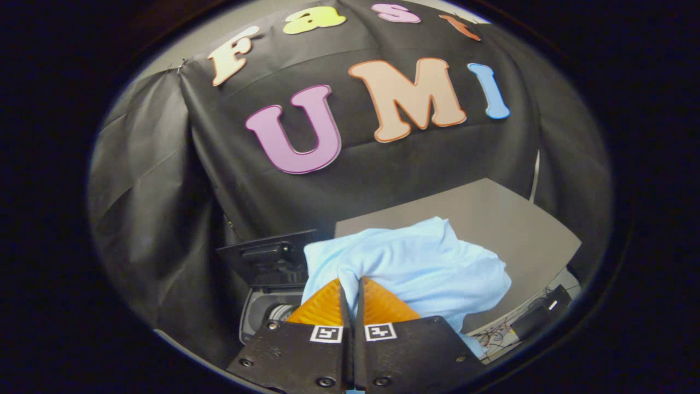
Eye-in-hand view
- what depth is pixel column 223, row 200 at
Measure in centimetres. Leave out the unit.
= 55.8
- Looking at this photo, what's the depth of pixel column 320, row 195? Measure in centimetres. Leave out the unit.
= 61.1
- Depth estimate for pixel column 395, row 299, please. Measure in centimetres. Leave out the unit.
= 9.9
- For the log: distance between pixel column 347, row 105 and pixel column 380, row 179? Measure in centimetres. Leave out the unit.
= 28.9
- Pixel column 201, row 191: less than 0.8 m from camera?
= Yes.
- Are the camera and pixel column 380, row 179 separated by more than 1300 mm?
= No.
